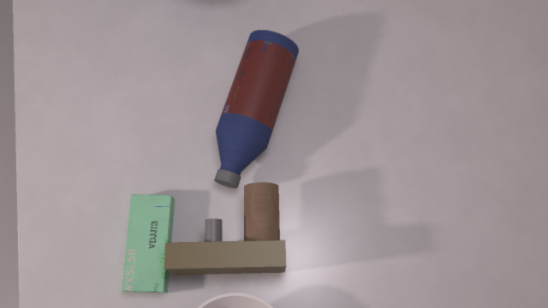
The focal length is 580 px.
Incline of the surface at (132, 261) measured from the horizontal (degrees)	0
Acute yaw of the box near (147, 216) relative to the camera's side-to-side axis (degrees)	88
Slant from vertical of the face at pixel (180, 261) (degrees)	90
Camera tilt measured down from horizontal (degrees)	74
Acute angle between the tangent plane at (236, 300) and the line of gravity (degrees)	35
